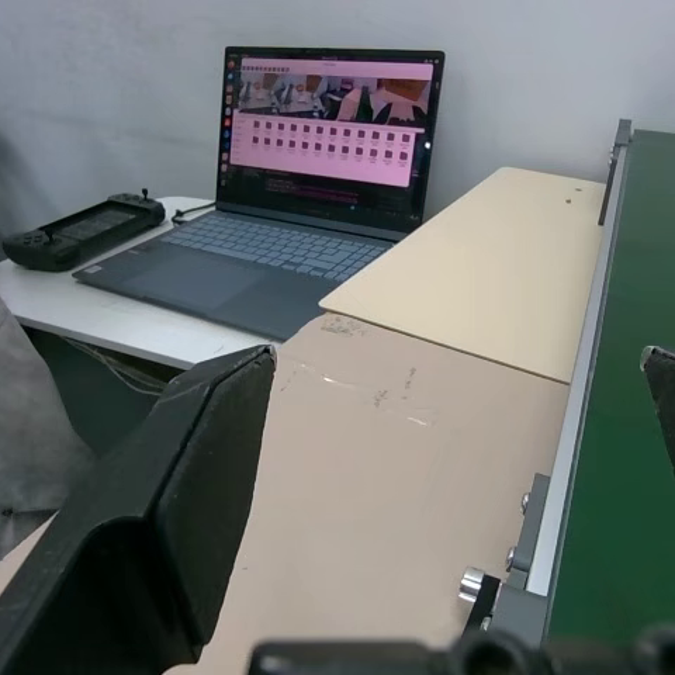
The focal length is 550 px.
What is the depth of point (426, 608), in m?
0.20
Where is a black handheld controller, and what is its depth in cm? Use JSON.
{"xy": [87, 224], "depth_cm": 73.5}
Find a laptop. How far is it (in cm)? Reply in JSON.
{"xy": [310, 170], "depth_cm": 74.8}
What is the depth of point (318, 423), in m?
0.29
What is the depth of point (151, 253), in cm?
67.3
